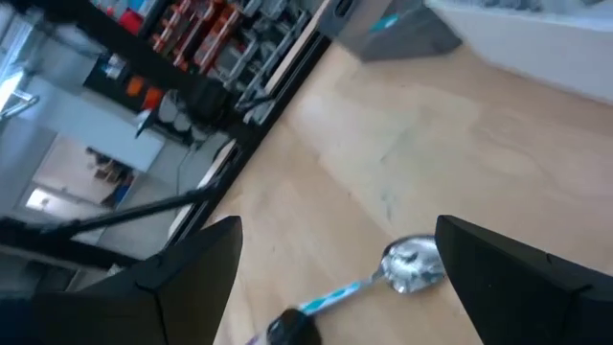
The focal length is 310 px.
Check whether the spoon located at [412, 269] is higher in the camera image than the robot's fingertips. No.
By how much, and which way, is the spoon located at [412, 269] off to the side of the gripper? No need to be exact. Best guess: 0.07 metres right.
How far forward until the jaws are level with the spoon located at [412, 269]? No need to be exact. 0.10 metres forward.
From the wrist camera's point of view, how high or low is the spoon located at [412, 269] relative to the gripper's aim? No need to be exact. I'd say 0.09 metres down.
